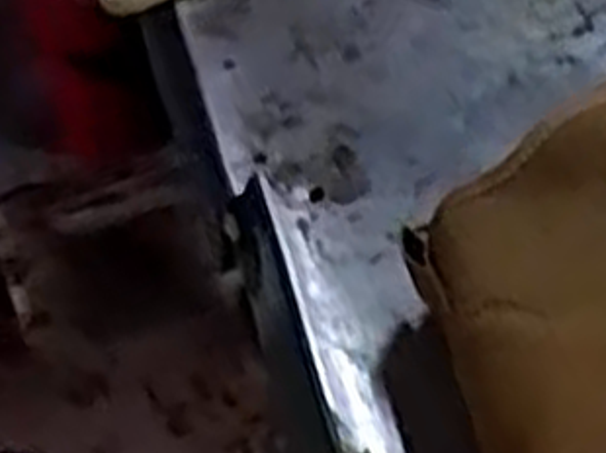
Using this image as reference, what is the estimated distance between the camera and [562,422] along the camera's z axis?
0.381 metres

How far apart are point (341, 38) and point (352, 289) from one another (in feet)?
0.488

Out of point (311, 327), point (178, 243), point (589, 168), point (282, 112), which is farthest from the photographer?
point (178, 243)

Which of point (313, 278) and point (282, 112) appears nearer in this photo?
point (313, 278)

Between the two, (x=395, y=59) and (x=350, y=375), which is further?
(x=395, y=59)

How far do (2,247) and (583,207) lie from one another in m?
0.608

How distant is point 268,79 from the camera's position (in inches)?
24.27

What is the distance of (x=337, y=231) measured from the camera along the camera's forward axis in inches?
21.03

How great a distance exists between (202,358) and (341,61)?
460 millimetres

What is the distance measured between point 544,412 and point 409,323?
12.7 cm

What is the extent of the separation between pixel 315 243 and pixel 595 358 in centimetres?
16.0

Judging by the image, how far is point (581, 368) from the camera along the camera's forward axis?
38.8 cm

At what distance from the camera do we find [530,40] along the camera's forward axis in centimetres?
60.2

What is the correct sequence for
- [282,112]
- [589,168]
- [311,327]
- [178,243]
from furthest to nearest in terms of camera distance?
[178,243]
[282,112]
[311,327]
[589,168]

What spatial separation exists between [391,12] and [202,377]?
0.449 meters

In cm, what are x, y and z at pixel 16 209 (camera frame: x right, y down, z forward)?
(-19.6, -1.2, 101.2)

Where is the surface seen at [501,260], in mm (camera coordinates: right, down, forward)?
(60, 10, 443)

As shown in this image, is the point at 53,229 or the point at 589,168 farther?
the point at 53,229

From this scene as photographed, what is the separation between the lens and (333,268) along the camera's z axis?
52.3cm

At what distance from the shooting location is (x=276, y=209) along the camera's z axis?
537 mm

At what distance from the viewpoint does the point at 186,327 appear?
100.4 centimetres

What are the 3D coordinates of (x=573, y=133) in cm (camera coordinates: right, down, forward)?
(8.6, -3.0, 46.8)

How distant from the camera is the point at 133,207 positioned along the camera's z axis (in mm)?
971
